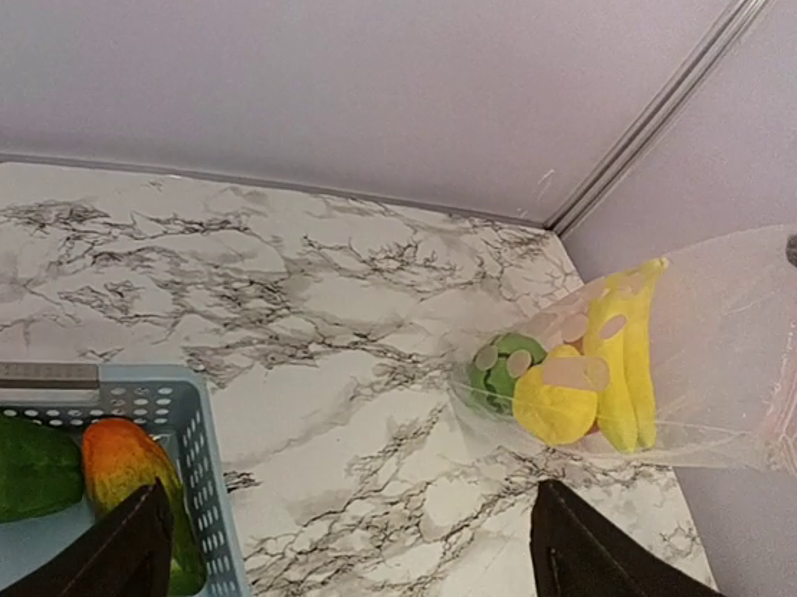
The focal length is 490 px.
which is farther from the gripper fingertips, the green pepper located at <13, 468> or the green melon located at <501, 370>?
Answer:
the green melon
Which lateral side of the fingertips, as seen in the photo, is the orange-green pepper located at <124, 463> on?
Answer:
left
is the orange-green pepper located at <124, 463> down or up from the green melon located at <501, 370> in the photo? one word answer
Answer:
down
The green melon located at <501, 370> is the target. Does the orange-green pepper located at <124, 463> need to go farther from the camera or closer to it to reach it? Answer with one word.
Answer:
farther
